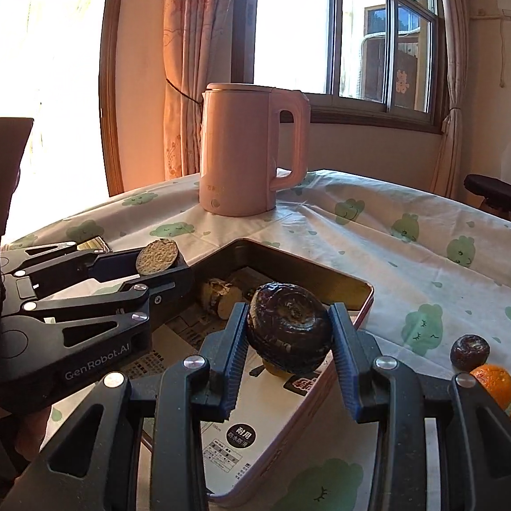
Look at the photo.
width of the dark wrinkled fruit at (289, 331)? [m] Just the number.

0.035

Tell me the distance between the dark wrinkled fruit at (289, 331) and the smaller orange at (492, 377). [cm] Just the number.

17.0

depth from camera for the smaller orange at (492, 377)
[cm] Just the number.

13.9

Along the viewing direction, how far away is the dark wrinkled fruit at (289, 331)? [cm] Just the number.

9.8

